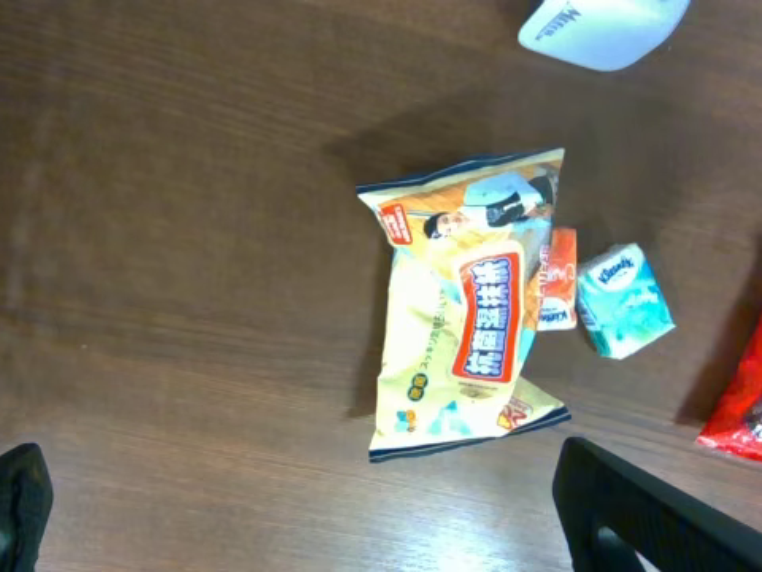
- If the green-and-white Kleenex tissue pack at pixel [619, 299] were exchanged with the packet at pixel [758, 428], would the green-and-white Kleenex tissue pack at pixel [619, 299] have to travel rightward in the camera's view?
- yes
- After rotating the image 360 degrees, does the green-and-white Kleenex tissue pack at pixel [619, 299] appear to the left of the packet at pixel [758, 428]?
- yes
